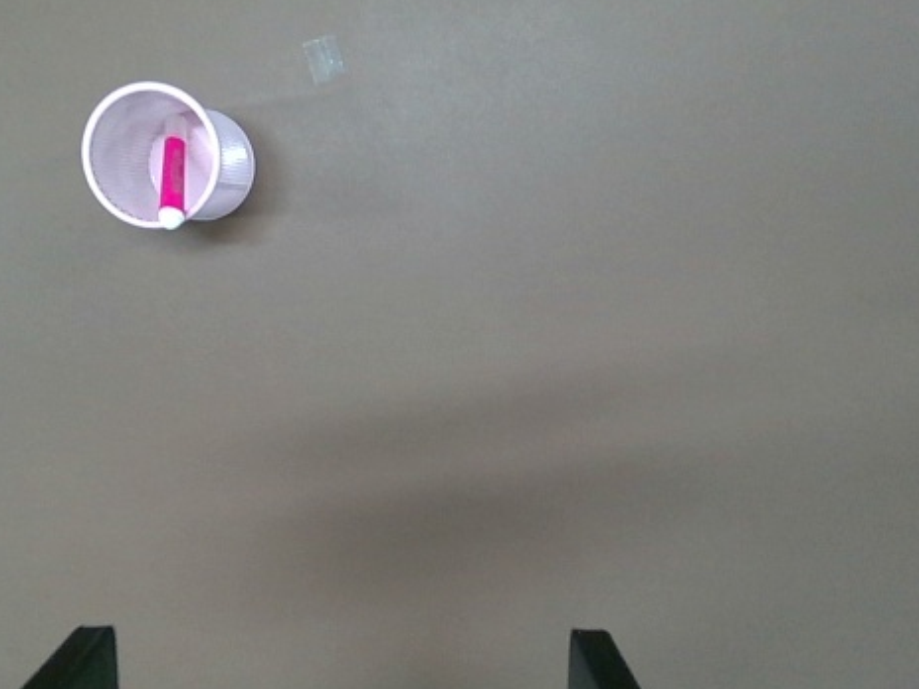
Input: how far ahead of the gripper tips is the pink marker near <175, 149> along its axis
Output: 38.3 centimetres
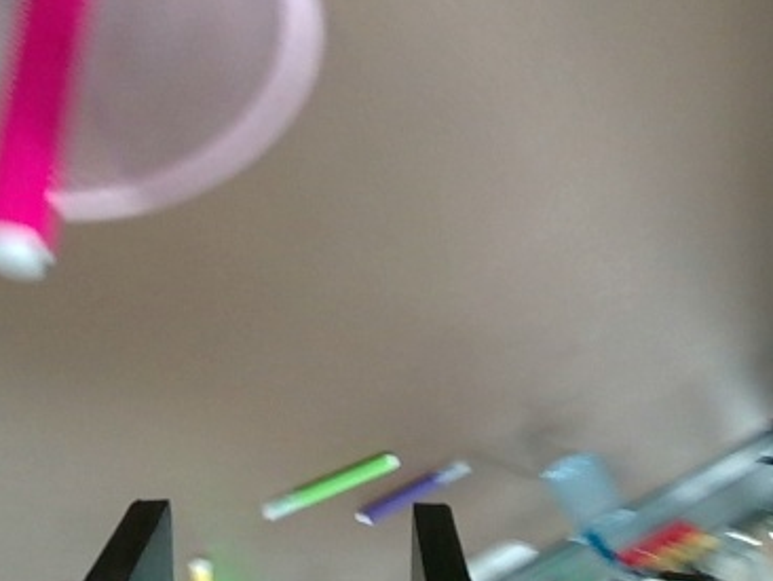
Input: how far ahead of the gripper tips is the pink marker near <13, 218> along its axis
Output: 2.1 centimetres
